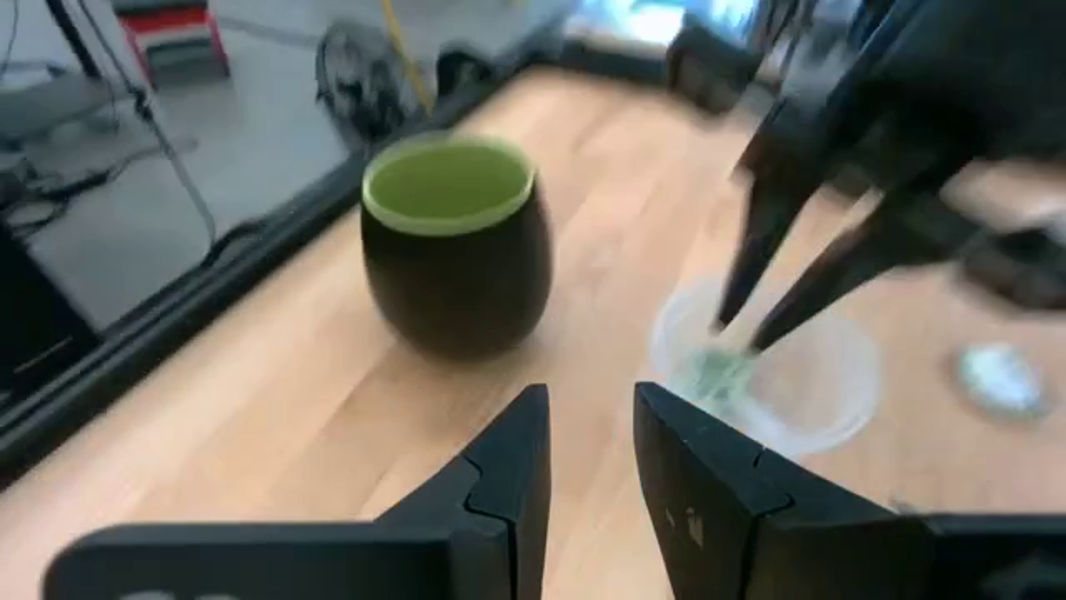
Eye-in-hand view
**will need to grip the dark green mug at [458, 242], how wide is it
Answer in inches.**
3.7 in

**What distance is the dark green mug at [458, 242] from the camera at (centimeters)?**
24.5 cm

